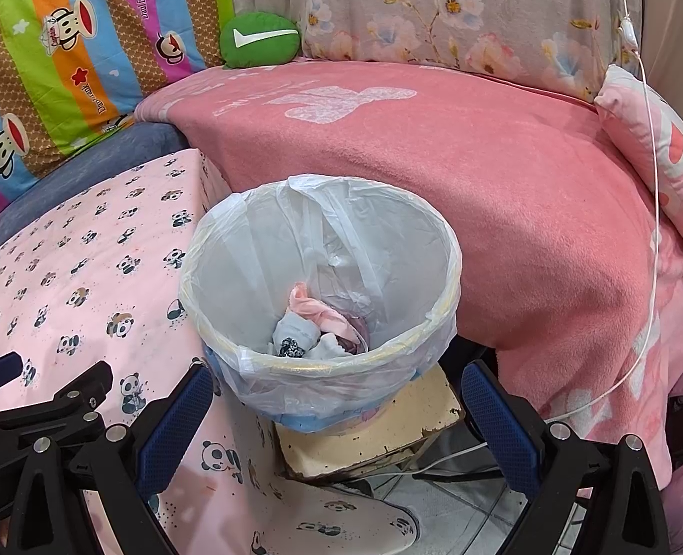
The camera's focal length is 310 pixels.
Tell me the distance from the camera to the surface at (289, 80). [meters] around 0.694 metres
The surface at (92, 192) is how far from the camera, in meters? around 0.453 metres
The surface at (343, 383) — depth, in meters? around 0.209 metres
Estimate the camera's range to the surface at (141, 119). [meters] around 0.865 metres
